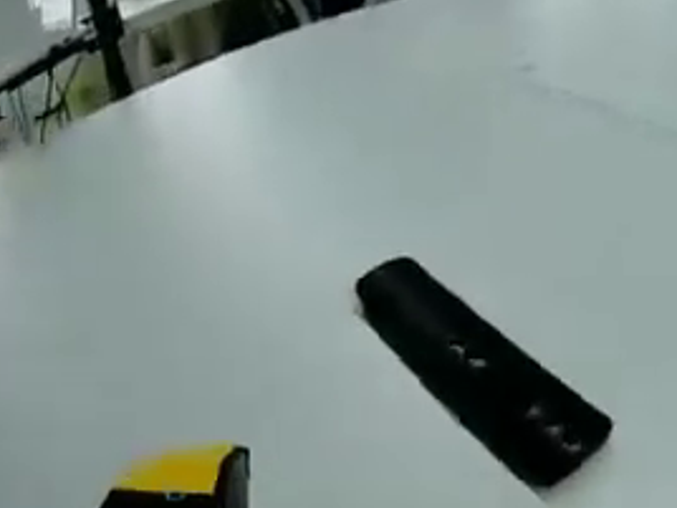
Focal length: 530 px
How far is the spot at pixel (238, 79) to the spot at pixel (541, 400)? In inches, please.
~23.8 in
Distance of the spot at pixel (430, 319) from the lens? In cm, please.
~24.9 cm
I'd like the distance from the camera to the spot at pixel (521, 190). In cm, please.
~33.7 cm
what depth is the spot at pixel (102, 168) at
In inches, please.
~21.7 in
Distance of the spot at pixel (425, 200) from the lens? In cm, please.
~35.5 cm
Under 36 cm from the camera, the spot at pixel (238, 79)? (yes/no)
no
